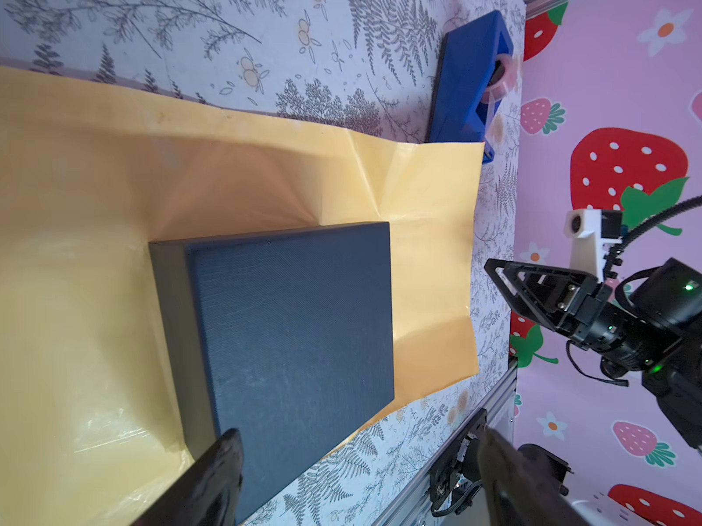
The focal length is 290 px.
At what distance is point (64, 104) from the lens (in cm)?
14.9

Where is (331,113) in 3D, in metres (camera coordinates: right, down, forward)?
(-0.016, -0.121, 0.262)

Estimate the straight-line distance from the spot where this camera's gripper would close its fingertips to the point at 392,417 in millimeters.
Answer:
299

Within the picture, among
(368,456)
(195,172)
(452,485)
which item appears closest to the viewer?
(195,172)

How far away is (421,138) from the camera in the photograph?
0.360m

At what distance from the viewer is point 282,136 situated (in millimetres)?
226

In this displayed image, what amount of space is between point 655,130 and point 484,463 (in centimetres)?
70.9

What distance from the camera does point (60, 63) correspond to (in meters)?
0.148

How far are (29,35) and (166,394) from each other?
0.587 feet

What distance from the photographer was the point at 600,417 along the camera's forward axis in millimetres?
603

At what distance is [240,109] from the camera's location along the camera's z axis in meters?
0.208

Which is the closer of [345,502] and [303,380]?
[303,380]

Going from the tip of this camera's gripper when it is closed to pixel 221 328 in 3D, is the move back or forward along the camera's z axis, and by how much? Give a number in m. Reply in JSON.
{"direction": "forward", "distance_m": 0.038}

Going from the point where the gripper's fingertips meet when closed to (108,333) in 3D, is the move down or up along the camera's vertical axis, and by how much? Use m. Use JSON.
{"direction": "up", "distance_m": 0.019}

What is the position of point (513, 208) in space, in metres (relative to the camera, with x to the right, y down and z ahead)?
(0.343, -0.106, 0.613)

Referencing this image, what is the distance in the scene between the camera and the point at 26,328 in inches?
5.64

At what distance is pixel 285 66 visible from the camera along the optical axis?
229 millimetres

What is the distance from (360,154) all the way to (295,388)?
199mm

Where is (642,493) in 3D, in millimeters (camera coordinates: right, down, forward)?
(606, 447, 566)

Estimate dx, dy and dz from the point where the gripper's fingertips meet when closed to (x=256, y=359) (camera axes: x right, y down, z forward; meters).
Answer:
(-0.048, -0.011, 0.050)

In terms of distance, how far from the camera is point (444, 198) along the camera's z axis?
1.090 ft

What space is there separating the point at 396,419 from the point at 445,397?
0.414 ft

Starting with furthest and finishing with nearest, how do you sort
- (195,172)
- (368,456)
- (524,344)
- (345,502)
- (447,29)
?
(524,344) > (447,29) > (368,456) > (345,502) > (195,172)

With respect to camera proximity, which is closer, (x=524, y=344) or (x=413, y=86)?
(x=413, y=86)

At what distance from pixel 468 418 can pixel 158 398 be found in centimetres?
51.7

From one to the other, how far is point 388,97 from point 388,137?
3.6cm

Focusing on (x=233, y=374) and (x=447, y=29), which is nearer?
(x=233, y=374)
